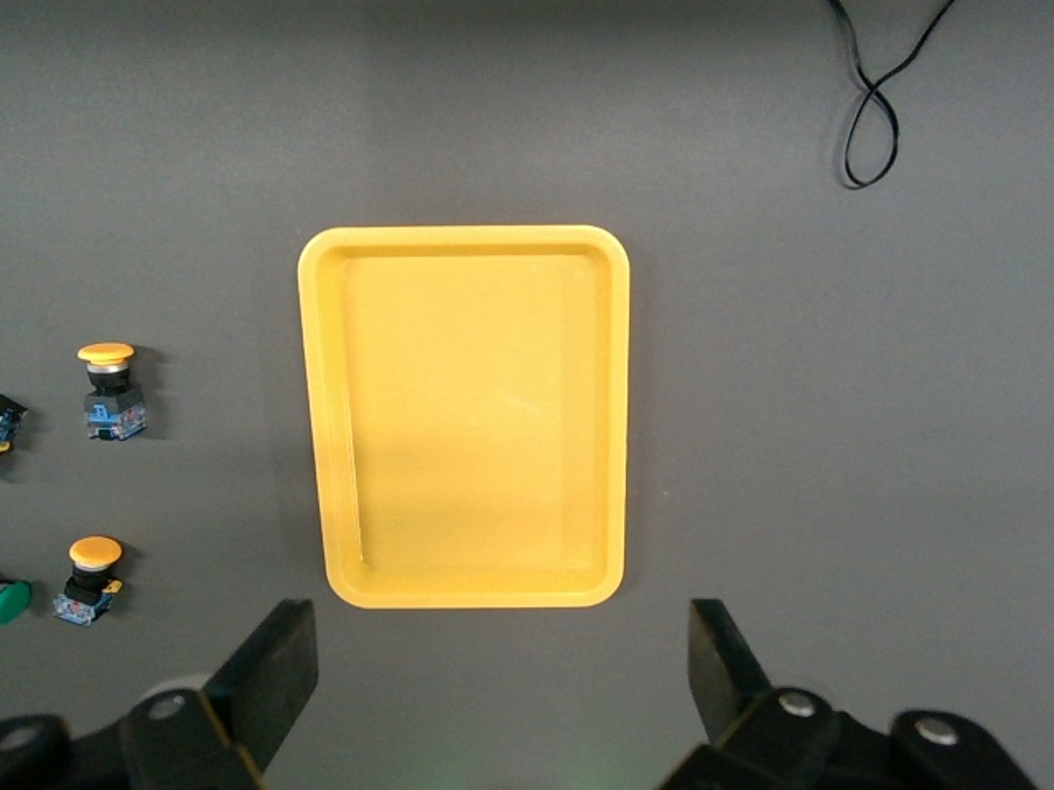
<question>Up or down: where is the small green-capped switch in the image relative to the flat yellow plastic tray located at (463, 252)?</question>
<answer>down</answer>
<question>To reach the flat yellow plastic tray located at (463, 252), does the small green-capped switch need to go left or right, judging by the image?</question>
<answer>right</answer>
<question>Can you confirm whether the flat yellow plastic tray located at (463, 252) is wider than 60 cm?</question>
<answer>No.</answer>
